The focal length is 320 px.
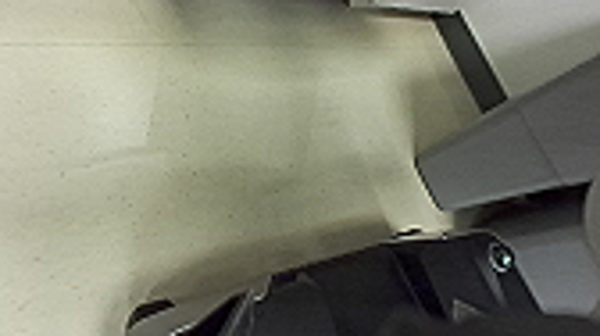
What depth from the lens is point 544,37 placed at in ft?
3.616

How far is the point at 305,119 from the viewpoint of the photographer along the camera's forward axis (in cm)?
90.2

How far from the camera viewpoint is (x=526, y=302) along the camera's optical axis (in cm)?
58.0

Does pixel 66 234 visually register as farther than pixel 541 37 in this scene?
No

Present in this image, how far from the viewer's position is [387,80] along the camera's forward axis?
113.7 cm

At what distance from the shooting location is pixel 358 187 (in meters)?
0.901

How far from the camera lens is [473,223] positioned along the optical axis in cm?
107.8

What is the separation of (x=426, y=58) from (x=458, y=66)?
169 millimetres

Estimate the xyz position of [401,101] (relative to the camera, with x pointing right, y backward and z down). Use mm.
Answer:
(356, -1132, -232)

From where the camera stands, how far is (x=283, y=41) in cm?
97.1

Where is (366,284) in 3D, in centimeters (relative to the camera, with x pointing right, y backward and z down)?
(10.4, -51.0, 18.2)

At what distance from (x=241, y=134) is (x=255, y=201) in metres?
0.174

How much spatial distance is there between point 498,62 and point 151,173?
4.172ft

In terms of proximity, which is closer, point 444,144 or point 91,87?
point 91,87

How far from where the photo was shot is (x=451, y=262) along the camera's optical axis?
1.794 ft

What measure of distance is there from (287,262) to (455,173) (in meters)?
0.548

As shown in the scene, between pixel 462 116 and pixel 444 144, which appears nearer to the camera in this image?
pixel 444 144

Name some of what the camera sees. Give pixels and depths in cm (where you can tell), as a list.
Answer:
- slanted grey slab (508, 155)
- dark skirting strip (469, 51): 131.2 cm
